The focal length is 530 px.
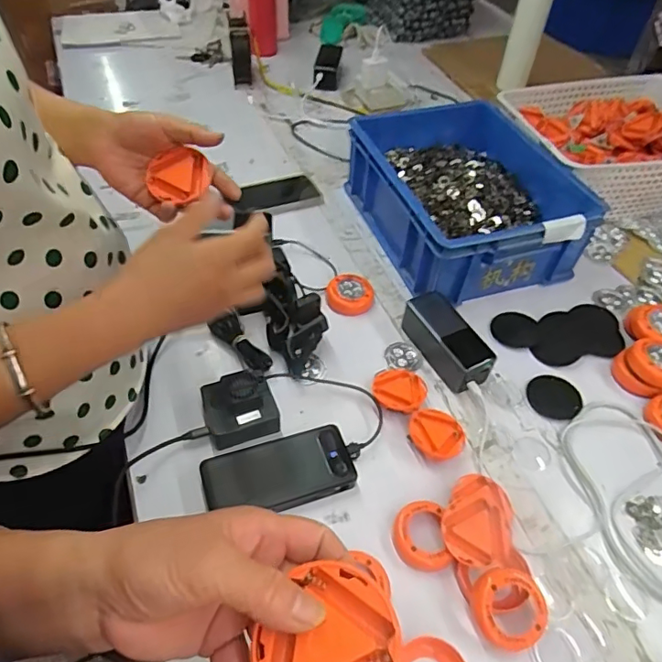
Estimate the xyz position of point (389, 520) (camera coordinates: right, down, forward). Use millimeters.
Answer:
(61, 196, 543)

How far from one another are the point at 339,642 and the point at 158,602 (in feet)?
0.270

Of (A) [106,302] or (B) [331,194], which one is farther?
(B) [331,194]

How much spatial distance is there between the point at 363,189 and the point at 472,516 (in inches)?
22.64

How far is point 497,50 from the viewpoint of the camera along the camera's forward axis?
1.355 m

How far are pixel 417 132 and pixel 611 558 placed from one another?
2.303 ft

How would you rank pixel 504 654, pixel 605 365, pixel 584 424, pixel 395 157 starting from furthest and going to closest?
pixel 395 157, pixel 605 365, pixel 584 424, pixel 504 654

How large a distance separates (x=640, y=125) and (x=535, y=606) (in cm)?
87.0

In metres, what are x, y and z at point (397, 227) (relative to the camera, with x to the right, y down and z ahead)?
(0.113, -0.176, 0.905)

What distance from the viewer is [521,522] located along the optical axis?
550 mm

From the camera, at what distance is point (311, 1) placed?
60.96 inches

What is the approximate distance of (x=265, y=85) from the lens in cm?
122.8

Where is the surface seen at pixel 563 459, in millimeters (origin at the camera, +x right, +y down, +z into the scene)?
(267, 148, 609)

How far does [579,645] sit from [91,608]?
0.438m

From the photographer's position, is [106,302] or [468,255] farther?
[468,255]

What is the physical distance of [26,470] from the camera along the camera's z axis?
499 millimetres

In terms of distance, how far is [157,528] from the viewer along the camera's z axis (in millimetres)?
251

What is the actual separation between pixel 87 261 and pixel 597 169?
73.0 centimetres

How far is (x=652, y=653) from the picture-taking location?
47.7 centimetres

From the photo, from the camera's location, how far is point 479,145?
95.5 cm

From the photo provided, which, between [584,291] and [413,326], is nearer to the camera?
[413,326]

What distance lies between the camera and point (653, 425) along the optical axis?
0.639 m

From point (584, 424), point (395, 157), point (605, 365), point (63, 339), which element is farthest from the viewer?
point (395, 157)
